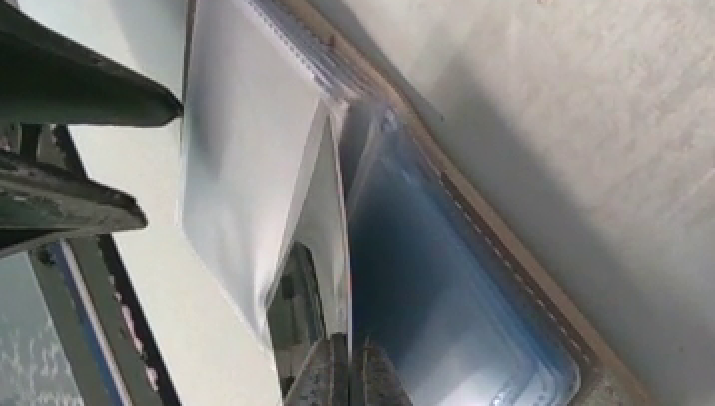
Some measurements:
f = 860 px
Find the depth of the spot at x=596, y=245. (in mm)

139 mm.

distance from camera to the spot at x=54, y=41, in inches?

9.0 in.

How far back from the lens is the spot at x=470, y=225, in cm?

15.7 cm.

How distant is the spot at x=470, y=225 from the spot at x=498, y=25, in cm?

3.5 cm.

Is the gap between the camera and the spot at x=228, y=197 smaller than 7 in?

No.

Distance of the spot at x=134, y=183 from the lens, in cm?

31.9 cm.

